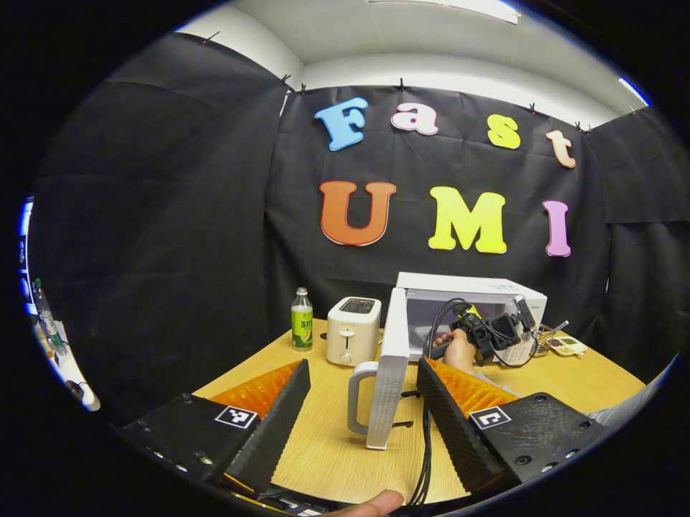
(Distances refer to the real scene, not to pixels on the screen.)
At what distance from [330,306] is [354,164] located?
2.271ft

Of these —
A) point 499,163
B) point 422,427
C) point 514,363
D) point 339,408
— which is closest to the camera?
point 422,427

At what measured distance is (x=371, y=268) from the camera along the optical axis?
0.900 metres

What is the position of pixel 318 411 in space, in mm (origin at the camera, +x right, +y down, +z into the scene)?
(-62, 331, 346)

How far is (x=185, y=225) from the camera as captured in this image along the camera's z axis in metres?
0.644

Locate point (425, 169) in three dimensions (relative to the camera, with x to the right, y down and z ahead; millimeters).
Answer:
(331, -429, 859)

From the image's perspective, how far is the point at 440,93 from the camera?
0.812 m

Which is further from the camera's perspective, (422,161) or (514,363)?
(422,161)

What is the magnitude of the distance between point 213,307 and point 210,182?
0.521 m

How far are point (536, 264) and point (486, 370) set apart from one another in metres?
0.620

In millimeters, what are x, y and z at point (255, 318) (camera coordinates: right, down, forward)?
(-391, 288, 907)

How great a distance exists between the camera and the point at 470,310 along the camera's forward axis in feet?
1.330

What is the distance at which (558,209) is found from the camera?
0.685 metres

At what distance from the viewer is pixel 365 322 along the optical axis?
1.701 feet

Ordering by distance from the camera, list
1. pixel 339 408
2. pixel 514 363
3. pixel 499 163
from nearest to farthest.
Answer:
pixel 339 408 < pixel 514 363 < pixel 499 163

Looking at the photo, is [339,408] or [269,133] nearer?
[339,408]

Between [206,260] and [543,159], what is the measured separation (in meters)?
1.562

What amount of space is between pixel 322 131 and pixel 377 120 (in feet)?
0.873

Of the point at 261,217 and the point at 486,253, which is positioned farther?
the point at 261,217

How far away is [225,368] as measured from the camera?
762 mm

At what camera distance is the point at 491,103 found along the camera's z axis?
758 millimetres

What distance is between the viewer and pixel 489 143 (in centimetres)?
78.8

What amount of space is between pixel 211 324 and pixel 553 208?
154.7 centimetres
